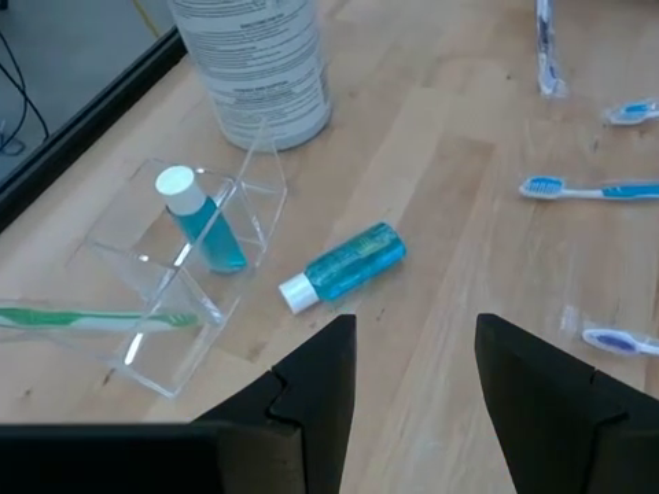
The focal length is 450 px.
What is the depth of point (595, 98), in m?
0.41
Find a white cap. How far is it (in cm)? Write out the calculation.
Position in the image: (184, 196)
Opposite edges: (167, 168), (194, 211)
Apparent size = √((194 − 167)² + (211 − 168)²) = 51 px
Physical size ≈ 3.0 cm
Depth = focal length × physical size ÷ apparent size = 450 × 3.0 ÷ 51 = 26.5 cm
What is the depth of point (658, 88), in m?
0.41
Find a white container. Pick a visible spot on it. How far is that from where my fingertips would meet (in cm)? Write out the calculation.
Where the fingertips would meet: pixel (414, 329), depth ≈ 11.0 cm
White container: pixel (251, 39), depth ≈ 30.2 cm
Forward = object depth − fingertip depth = 30.2 − 11.0 = 19.2 cm
Right of the fingertips ≈ -9.3 cm
Down from the fingertips ≈ -16.4 cm
Straight-line distance = √(forward² + right² + down²) = √(19.2² + (-9.3)² + (-16.4)²) = 26.9 cm
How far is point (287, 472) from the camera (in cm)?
5.4
